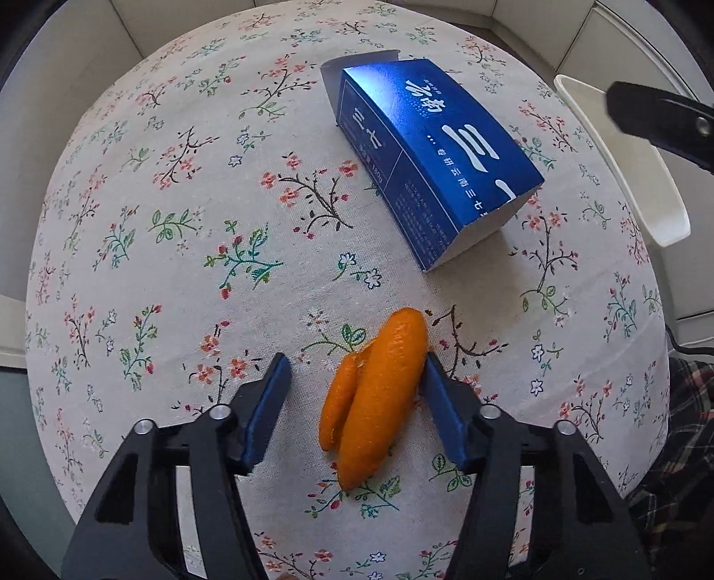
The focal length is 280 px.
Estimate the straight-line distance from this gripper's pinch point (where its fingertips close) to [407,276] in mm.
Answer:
49

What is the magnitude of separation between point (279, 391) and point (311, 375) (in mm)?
23

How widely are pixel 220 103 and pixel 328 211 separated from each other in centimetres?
14.1

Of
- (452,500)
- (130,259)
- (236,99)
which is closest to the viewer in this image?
(452,500)

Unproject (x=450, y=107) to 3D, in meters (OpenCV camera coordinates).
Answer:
(0.045, -0.089, 0.106)

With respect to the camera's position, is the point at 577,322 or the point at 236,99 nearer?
the point at 577,322

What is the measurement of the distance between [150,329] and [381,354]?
0.429ft

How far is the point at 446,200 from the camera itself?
95 millimetres

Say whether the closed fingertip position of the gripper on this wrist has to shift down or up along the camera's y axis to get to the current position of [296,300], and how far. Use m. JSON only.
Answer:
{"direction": "up", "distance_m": 0.031}

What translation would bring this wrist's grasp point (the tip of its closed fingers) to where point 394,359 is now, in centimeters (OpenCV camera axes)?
(1.5, -0.9, -2.7)

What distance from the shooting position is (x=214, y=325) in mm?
127

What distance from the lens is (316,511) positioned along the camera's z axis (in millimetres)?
107

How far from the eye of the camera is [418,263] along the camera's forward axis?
0.430 feet

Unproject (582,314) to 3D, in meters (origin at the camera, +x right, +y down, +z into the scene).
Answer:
(0.138, 0.014, 0.126)

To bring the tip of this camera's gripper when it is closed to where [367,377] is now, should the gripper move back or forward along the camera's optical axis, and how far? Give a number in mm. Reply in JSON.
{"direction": "back", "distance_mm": 26}

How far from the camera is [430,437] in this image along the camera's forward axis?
115 millimetres

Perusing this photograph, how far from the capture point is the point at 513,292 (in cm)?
13.0

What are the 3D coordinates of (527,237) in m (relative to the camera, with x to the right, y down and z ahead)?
(0.099, -0.032, 0.136)

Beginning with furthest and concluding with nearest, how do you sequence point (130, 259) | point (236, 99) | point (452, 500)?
point (236, 99) → point (130, 259) → point (452, 500)

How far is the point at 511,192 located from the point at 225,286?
141 millimetres

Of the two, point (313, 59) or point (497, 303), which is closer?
point (497, 303)

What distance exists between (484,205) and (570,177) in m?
0.132

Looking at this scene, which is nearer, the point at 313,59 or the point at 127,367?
the point at 127,367

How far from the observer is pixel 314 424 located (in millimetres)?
117

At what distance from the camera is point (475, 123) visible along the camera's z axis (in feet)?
0.339

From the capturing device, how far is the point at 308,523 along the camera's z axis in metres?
0.105

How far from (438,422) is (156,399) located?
0.148 m
